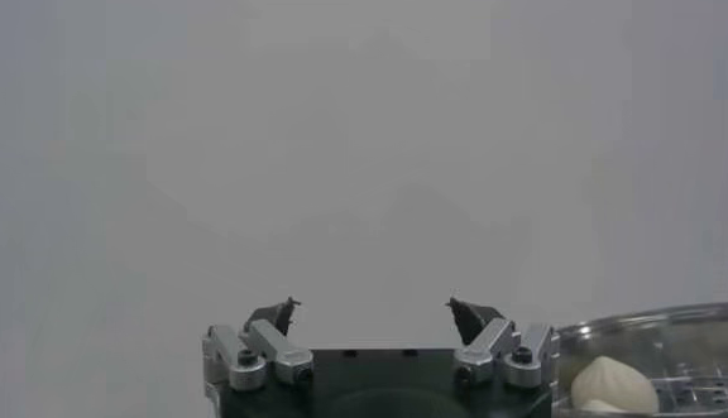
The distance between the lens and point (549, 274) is 64.9 centimeters.
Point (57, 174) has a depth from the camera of 63.3 centimeters.
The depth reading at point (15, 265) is 62.9 centimeters.
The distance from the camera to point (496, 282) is 64.6 centimeters.
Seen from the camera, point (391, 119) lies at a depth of 65.9 centimeters.
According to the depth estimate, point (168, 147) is 64.2 centimeters from the camera.
